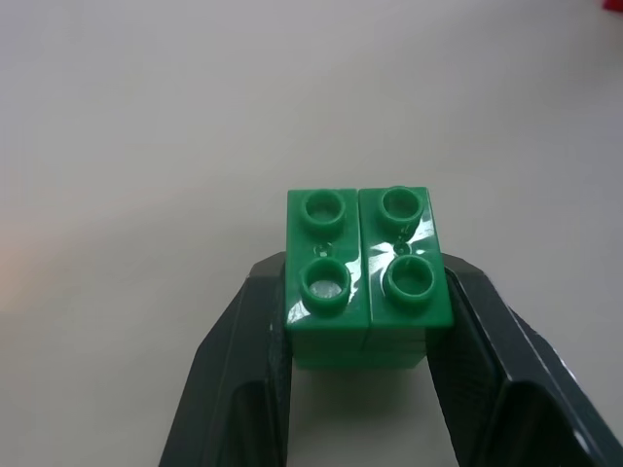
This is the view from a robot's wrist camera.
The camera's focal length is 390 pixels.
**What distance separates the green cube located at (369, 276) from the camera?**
7.7 centimetres

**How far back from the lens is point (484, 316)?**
6.7 centimetres

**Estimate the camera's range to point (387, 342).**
8.1 centimetres

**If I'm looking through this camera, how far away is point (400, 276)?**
7.7 centimetres

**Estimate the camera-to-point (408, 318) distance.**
7.3 centimetres

